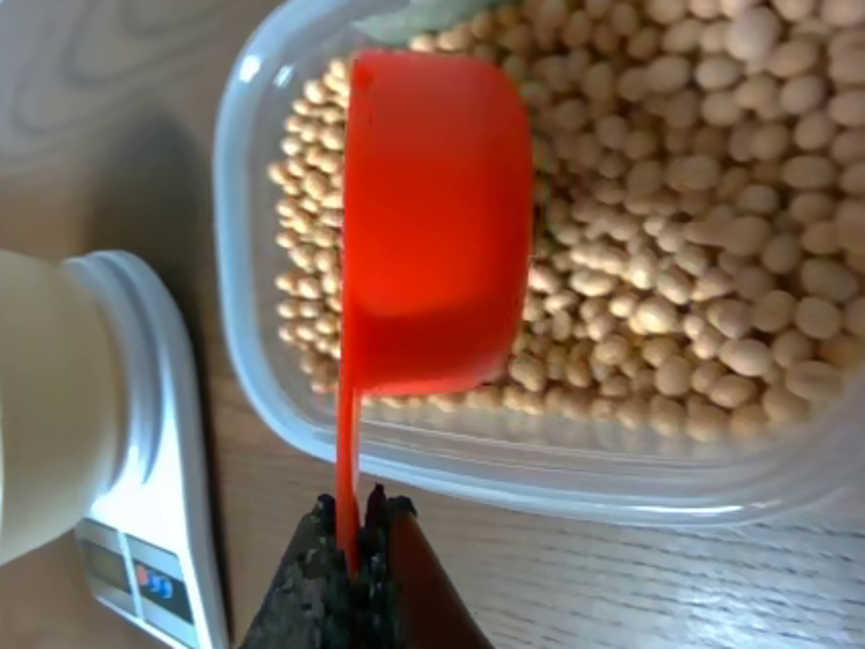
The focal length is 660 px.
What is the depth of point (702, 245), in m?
0.12
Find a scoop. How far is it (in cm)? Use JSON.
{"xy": [437, 143], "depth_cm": 10.1}
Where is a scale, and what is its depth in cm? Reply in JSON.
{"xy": [143, 531], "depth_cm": 36.3}
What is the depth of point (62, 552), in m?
0.53
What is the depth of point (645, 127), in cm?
12.5
